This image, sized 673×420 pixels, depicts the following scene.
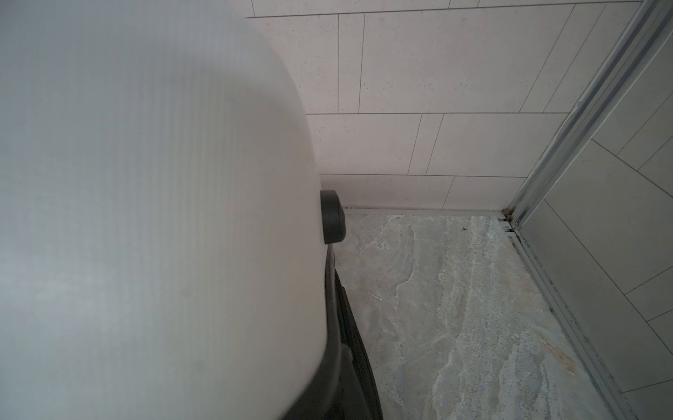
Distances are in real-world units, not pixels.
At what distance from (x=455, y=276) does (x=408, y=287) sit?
0.09 m

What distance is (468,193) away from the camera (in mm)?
523

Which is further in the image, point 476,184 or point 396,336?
point 476,184

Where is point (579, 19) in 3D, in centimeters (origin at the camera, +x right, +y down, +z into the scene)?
(33.9, -25.9, 31.6)

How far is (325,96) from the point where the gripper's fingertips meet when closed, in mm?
416

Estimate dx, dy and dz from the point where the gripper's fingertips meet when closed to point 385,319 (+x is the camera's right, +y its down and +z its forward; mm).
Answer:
(98, 90, 284)

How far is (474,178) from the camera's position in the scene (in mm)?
496

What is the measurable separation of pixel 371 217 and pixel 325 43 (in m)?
0.31

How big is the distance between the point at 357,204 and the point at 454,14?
0.35m

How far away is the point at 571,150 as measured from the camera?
1.346 feet

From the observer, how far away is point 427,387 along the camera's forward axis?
31.7 centimetres

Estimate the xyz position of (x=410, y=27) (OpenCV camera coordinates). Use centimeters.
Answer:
(12.4, -26.9, 34.0)

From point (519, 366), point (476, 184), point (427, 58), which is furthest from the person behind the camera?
point (476, 184)

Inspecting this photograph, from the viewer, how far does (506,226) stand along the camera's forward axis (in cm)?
51.2

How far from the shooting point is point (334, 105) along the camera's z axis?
1.392 ft

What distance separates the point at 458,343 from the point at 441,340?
24 millimetres

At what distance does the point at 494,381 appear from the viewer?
0.32 meters

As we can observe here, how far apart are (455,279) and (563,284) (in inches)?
8.24

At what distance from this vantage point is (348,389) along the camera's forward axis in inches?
2.66

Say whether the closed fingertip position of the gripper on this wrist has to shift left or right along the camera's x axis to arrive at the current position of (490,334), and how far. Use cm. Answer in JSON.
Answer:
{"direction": "right", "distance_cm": 25.3}

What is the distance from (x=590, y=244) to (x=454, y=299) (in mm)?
239

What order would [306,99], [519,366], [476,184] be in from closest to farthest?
[519,366] → [306,99] → [476,184]

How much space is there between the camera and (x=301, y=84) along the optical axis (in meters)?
0.41

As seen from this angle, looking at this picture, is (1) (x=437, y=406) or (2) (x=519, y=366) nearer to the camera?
(1) (x=437, y=406)

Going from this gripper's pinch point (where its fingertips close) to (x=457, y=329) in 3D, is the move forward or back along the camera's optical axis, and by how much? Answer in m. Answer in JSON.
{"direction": "forward", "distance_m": 0.270}

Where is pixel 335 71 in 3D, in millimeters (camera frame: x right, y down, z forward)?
(17, -238, 387)
